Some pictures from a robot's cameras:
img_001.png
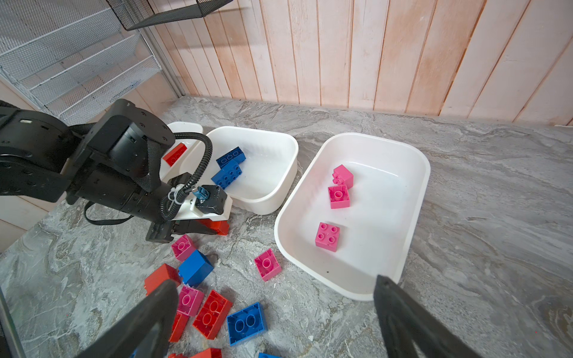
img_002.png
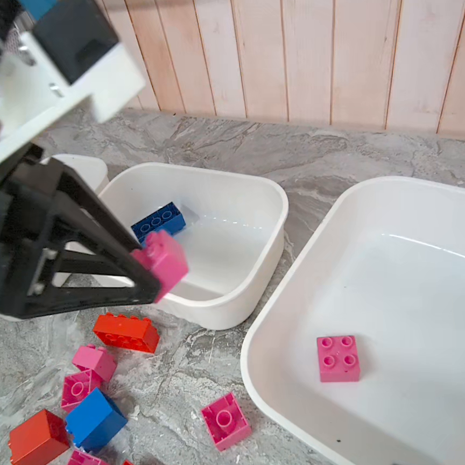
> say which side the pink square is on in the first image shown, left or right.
Left.
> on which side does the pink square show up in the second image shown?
Right.
